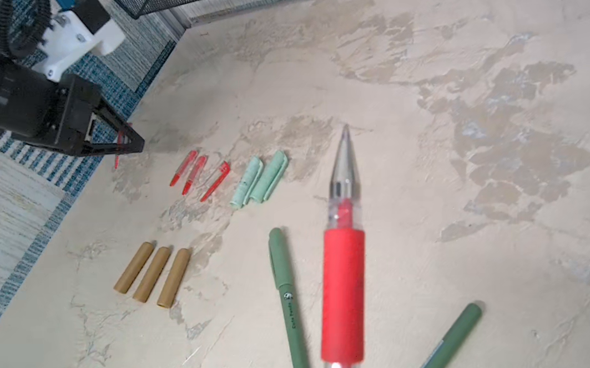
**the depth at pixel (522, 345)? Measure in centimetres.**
20.4 centimetres.

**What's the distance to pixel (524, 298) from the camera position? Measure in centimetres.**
21.7 centimetres.

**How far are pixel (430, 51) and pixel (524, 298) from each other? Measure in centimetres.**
25.7 centimetres.

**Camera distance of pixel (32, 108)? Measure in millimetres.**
381 millimetres.

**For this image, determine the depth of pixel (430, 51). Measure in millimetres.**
386 millimetres.

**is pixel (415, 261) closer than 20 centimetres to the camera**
No.

